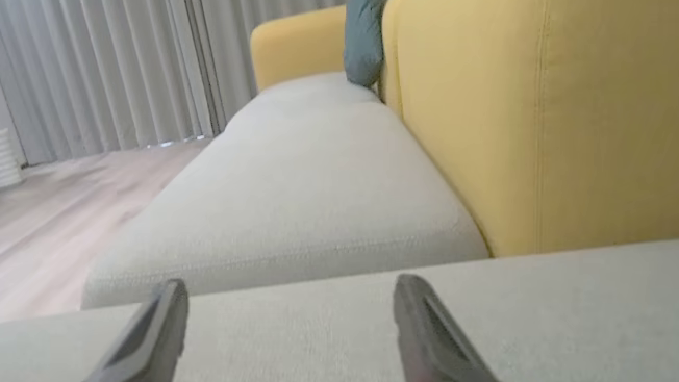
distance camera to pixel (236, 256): 0.65 m
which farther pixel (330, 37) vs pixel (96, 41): pixel (96, 41)
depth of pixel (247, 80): 3.78 m
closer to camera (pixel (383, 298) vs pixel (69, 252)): pixel (383, 298)
